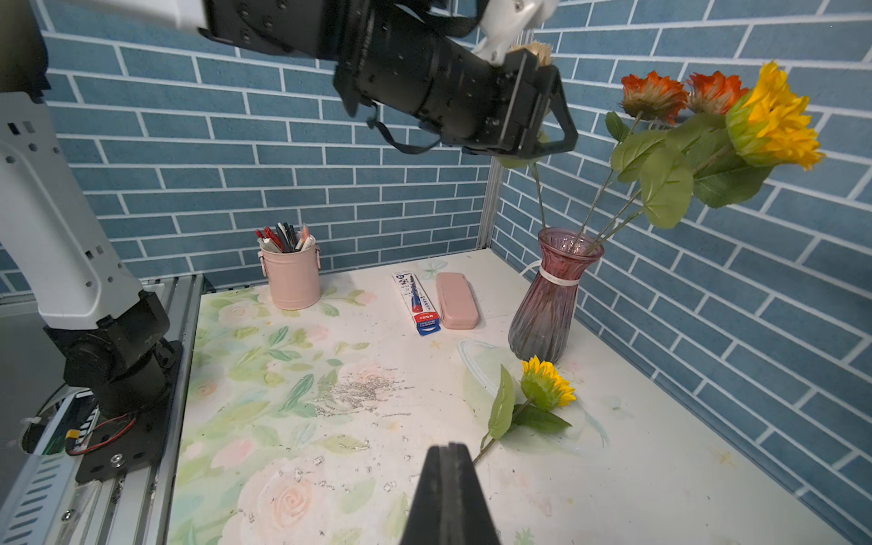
1. Am I right that the pink case at 456,299 is wider than 4 centimeters?
Yes.
2. Work out how far the pink case at 456,299 is from the camera's viewpoint. Report lengths in cm. Reply in plain English.
The camera depth at the pink case at 456,299 is 64 centimeters.
3. Which is further into the scene, the pen box at 418,301 or the loose sunflower at 547,382? Reply in plain English.
Given the pen box at 418,301 and the loose sunflower at 547,382, the farther one from the lens is the pen box.
4. Estimate the distance that separates the pink case at 456,299 and the loose sunflower at 547,382. Report lengths in cm. Reply in plain English.
Straight-line distance, the pink case at 456,299 to the loose sunflower at 547,382: 25 centimeters.
